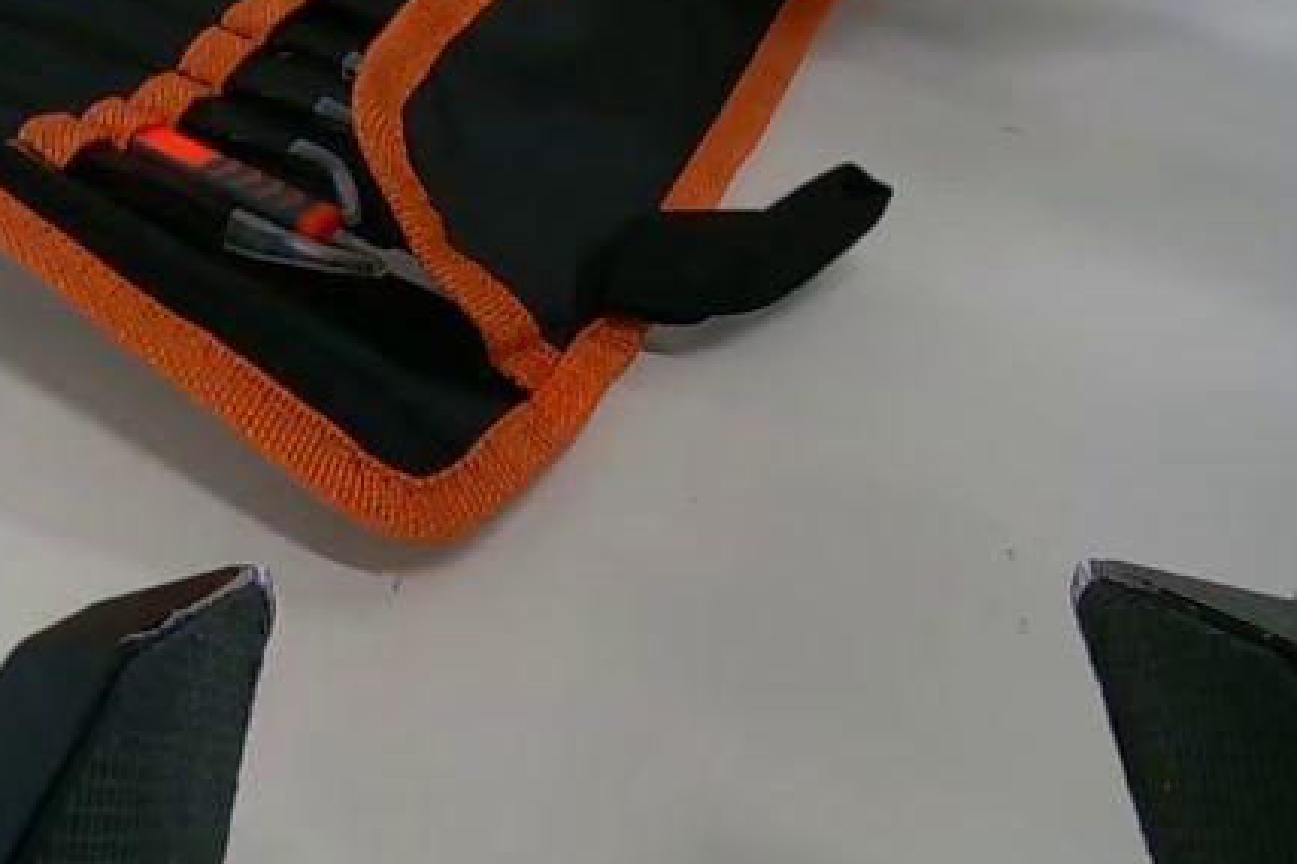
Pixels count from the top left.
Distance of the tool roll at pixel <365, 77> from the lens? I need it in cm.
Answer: Its depth is about 20.7cm.
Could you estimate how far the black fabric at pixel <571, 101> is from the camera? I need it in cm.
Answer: About 21.7cm from the camera.
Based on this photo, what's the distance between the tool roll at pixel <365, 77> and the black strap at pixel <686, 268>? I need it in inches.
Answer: ~2.6in
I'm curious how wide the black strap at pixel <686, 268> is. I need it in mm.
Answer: Maybe 17mm.
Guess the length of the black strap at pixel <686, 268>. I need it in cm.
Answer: Maybe 5.2cm.
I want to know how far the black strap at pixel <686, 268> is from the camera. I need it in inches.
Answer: 7.6in, roughly.
